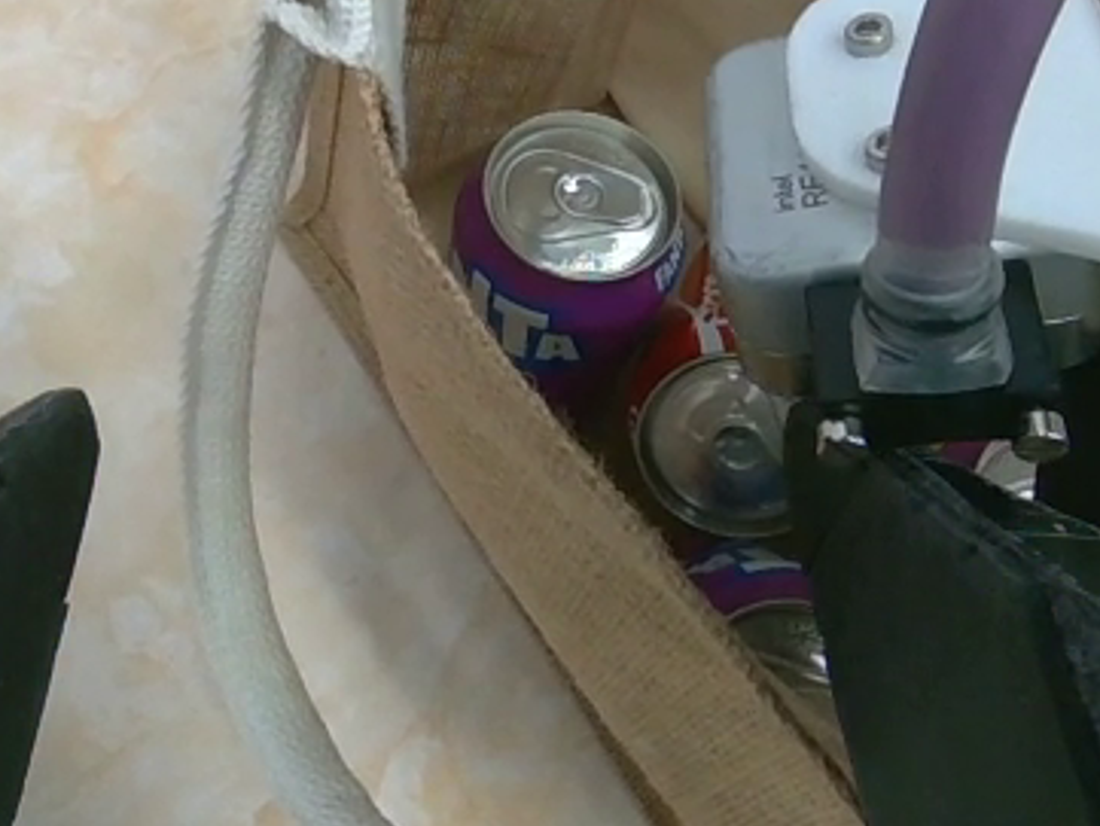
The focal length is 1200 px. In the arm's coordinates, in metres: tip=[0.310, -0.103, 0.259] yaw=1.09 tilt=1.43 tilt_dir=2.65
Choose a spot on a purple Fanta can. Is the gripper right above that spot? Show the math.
Purple Fanta can: pixel (571, 217)
Spot straight below the gripper: (406, 764)
Offset right in the picture: about 0.039 m
Offset up in the picture: about 0.117 m
Picture right, in the arm's axes = (cos(yaw), sin(yaw)) = (cos(1.09), sin(1.09)) = (0.462, 0.887)
Picture up, in the arm's axes = (-sin(yaw), cos(yaw)) = (-0.887, 0.462)
Move = offset right * picture right + offset up * picture up = 0.039 * (0.462, 0.887) + 0.117 * (-0.887, 0.462) = (-0.086, 0.089) m
Target = tip + move = (0.310, -0.103) + (-0.086, 0.089) = (0.224, -0.014) m
Distance to move = sqrt((-0.086)^2 + 0.089^2) = 0.124 m
Lined up (within 0.02 m)? 0.124 >= 0.02, so no
